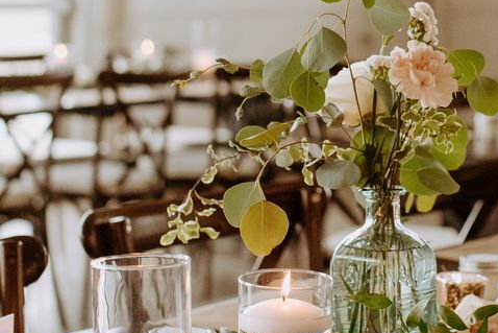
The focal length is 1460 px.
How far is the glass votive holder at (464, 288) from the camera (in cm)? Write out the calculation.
Endpoints: (436, 288), (486, 288)
Real span ≈ 6.9 cm
Apparent span = 486 − 436 = 50 px
Distance = focal length × real span ÷ apparent span = 1460 × 6.9 ÷ 50 = 201.5 cm
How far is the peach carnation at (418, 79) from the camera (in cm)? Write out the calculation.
Endpoints: (388, 80), (456, 80)
Real span ≈ 8.1 cm
Apparent span = 456 − 388 = 68 px
Distance = focal length × real span ÷ apparent span = 1460 × 8.1 ÷ 68 = 173.9 cm
